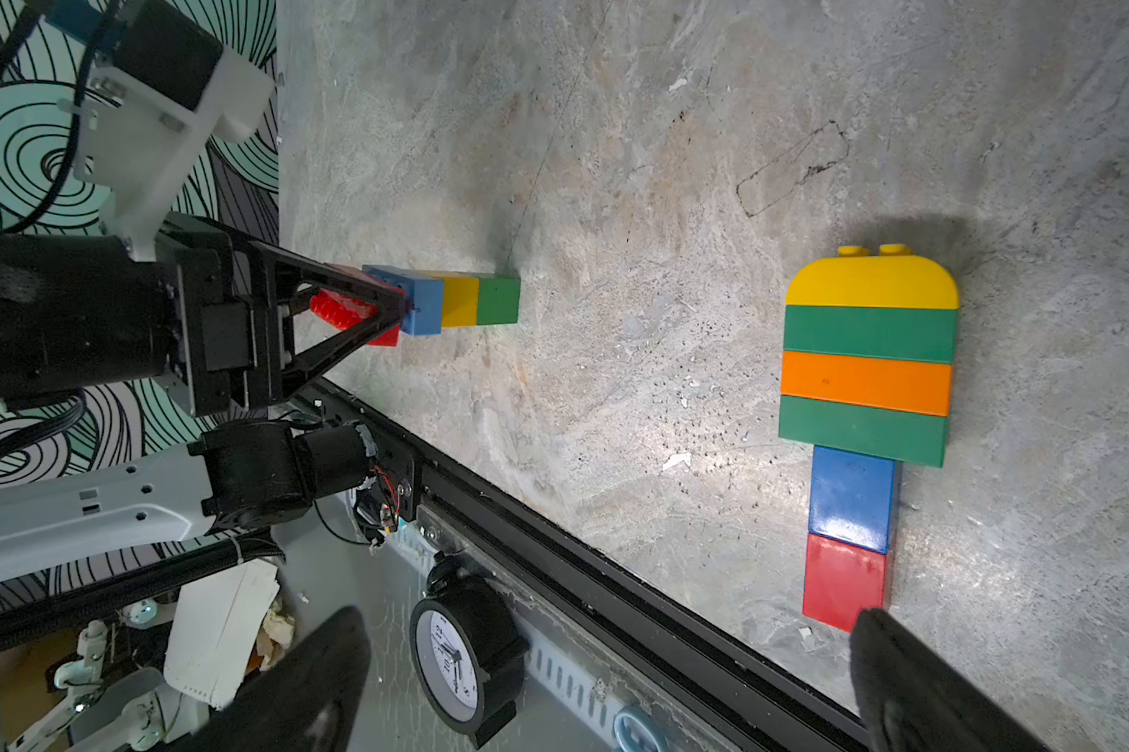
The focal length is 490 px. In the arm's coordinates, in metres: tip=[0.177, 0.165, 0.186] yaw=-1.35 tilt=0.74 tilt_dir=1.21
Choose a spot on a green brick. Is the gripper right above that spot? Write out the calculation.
Green brick: at (875, 432)
Going straight down, the gripper lands at: (815, 461)
Offset right in the picture ≈ 0.023 m
Offset up in the picture ≈ 0.016 m
Picture right, in the arm's axes = (cos(yaw), sin(yaw)) = (cos(-1.35), sin(-1.35)) = (0.219, -0.976)
Picture up, in the arm's axes = (-sin(yaw), cos(yaw)) = (0.976, 0.219)
Move = offset right · picture right + offset up · picture up = 0.023 · (0.219, -0.976) + 0.016 · (0.976, 0.219) = (0.021, -0.019) m
New position = tip + move = (0.177, 0.165) + (0.021, -0.019) = (0.198, 0.146) m
Length of the move = √(0.021² + (-0.019)²) = 0.028 m
Lined up (within 0.02 m)? 0.028 ≥ 0.02, so no
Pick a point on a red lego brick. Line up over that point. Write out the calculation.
Red lego brick: at (847, 573)
Going straight down, the gripper lands at: (815, 461)
Offset right in the picture ≈ 0.015 m
Offset up in the picture ≈ -0.044 m
Picture right, in the arm's axes = (cos(yaw), sin(yaw)) = (cos(-1.35), sin(-1.35)) = (0.219, -0.976)
Picture up, in the arm's axes = (-sin(yaw), cos(yaw)) = (0.976, 0.219)
Move = offset right · picture right + offset up · picture up = 0.015 · (0.219, -0.976) + (-0.044) · (0.976, 0.219) = (-0.040, -0.024) m
New position = tip + move = (0.177, 0.165) + (-0.040, -0.024) = (0.137, 0.141) m
Length of the move = √((-0.040)² + (-0.024)²) = 0.047 m
Lined up before moving (within 0.02 m)? 0.047 ≥ 0.02, so no
